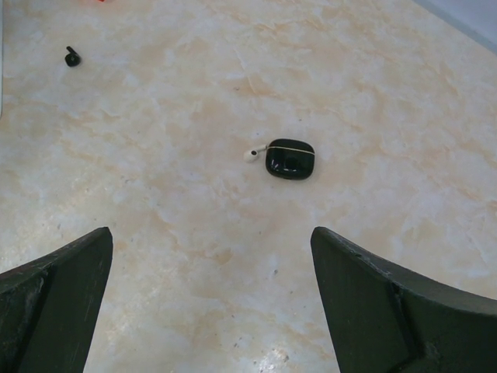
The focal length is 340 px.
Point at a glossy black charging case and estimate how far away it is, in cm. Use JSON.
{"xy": [290, 153], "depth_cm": 36.7}
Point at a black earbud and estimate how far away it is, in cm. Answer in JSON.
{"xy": [73, 58], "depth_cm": 41.7}
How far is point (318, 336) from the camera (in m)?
0.34
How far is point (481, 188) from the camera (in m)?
0.38
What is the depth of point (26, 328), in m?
0.08
